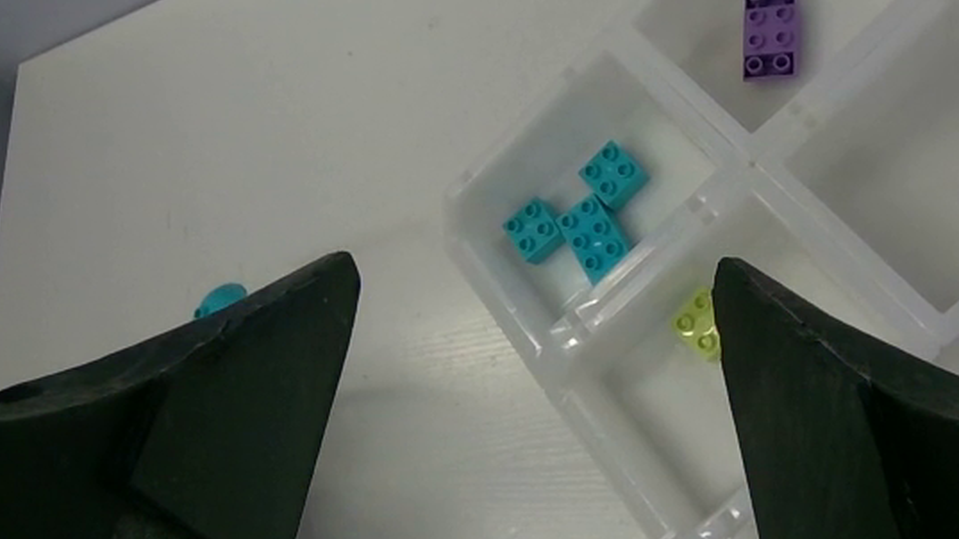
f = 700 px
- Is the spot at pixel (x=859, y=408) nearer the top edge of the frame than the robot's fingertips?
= no
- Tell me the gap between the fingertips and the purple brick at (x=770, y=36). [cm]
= 32.3
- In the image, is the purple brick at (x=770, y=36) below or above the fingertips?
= above
